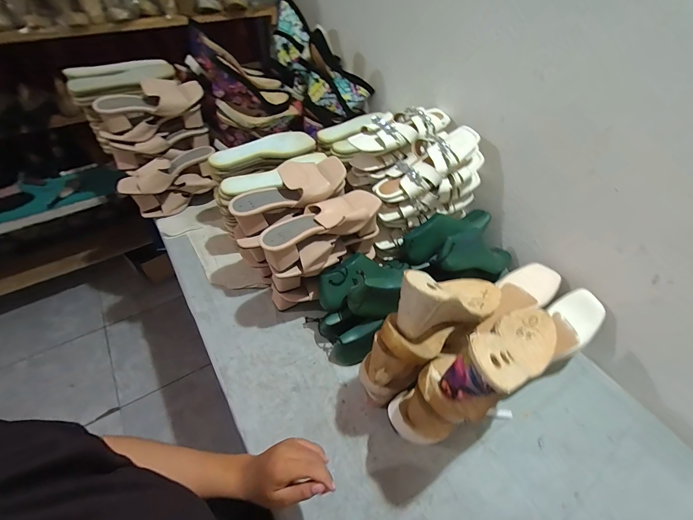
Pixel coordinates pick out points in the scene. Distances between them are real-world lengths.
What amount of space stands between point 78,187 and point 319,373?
3.410 feet

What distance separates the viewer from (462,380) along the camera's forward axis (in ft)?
1.12

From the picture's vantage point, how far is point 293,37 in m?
0.91

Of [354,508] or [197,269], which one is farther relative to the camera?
[197,269]

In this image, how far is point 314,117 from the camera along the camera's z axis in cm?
92.3

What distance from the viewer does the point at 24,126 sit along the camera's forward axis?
927 millimetres

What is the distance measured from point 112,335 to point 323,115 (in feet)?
4.06

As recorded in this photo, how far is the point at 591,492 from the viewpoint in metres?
0.53

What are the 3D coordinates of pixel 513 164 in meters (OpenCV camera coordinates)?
(0.358, -0.204, 0.681)

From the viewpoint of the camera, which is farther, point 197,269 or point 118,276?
point 118,276

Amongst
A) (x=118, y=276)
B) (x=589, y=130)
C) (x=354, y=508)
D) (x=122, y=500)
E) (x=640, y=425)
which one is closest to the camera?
(x=122, y=500)

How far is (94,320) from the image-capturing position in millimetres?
1364

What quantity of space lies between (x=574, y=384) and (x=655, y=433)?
151mm

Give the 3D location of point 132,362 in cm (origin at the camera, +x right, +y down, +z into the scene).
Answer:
(-88.5, 42.3, 131.2)

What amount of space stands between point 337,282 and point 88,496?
1.456ft

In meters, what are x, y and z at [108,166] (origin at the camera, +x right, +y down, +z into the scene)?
(-0.829, -0.327, 1.104)

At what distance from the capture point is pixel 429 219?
2.326 feet

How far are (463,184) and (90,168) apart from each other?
121.8 cm

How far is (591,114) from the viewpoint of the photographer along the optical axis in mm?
531

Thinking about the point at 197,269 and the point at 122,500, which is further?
the point at 197,269

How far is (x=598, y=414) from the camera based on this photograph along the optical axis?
0.62 metres

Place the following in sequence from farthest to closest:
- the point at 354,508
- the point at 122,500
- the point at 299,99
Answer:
1. the point at 299,99
2. the point at 354,508
3. the point at 122,500

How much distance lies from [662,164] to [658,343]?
304 mm
